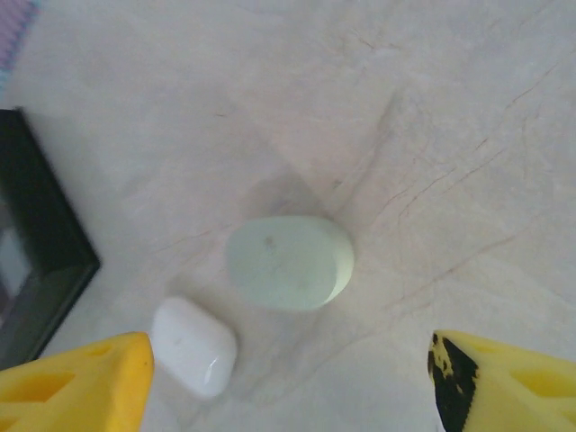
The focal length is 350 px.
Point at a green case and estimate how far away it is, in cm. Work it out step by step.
Location: (288, 262)
Endpoints: (226, 263), (354, 263)
Size in the image = 354 - 226 = 128 px
Real size: about 5.9 cm
Depth = focal length * real size / size in the image = 350 * 5.9 / 128 = 16.1 cm
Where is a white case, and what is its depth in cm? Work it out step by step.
Location: (193, 346)
Endpoints: (154, 316), (231, 376)
Size in the image = sqrt((231 - 154)^2 + (376 - 316)^2) = 98 px
Real size: about 5.8 cm
Depth = focal length * real size / size in the image = 350 * 5.8 / 98 = 20.7 cm
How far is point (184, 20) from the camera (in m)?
0.202
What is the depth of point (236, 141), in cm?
19.0
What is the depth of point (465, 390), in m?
0.075
